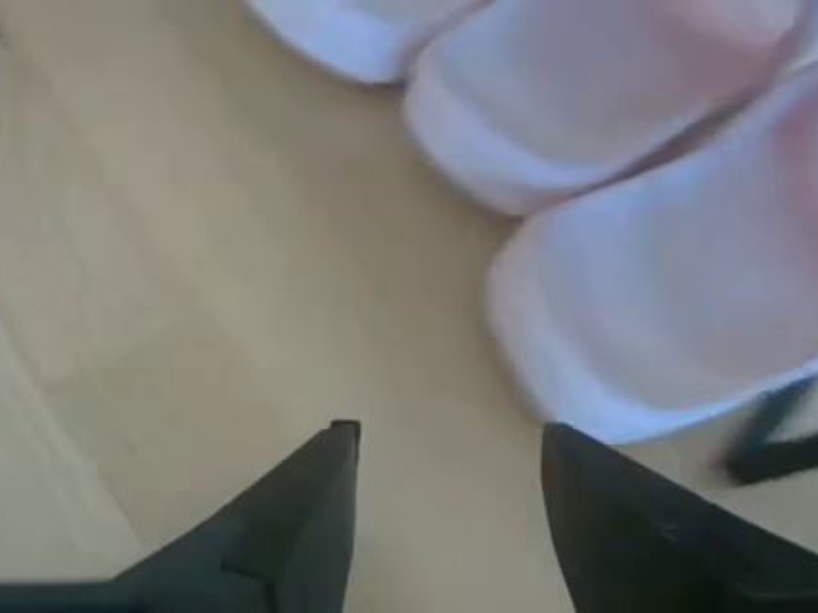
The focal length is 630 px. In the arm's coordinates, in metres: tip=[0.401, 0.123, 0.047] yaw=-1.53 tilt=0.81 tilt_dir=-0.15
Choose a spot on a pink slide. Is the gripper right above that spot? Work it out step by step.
Pink slide: at (658, 257)
Going straight down, the gripper lands at: (396, 512)
Offset right in the image: about 0.077 m
Offset up in the image: about 0.076 m
Image right, in the arm's axes = (cos(yaw), sin(yaw)) = (cos(-1.53), sin(-1.53)) = (0.041, -0.999)
Image up, in the arm's axes = (-sin(yaw), cos(yaw)) = (0.999, 0.041)
Move = offset right * image right + offset up * image up = 0.077 * (0.041, -0.999) + 0.076 * (0.999, 0.041) = (0.079, -0.074) m
Target = tip + move = (0.401, 0.123) + (0.079, -0.074) = (0.480, 0.049) m
Distance to move = sqrt(0.079^2 + (-0.074)^2) = 0.108 m
Lined up (within 0.02 m)? 0.108 >= 0.02, so no
